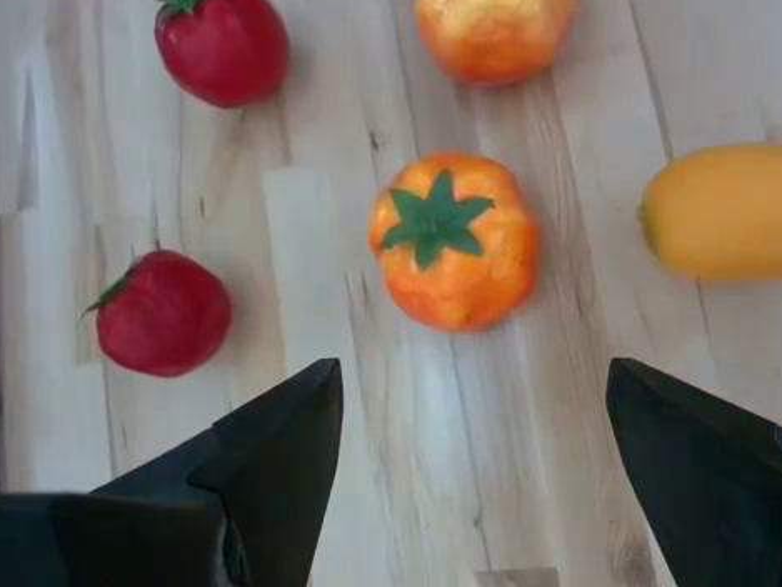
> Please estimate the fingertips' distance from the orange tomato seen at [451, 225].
Roughly 12.6 cm.
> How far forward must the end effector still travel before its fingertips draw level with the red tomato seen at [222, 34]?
I'd say 20.8 cm.
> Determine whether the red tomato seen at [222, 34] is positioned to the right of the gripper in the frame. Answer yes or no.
No.
